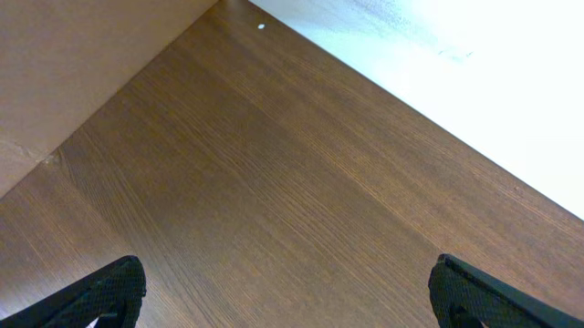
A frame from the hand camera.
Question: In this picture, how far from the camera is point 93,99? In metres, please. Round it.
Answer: about 0.48m

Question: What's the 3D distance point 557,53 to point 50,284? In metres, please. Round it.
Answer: about 0.65m

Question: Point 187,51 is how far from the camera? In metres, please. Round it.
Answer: about 0.52m

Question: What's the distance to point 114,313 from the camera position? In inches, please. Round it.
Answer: about 3in

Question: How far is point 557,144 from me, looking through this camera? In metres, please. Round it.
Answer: about 0.32m

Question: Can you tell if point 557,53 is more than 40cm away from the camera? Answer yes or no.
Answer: no

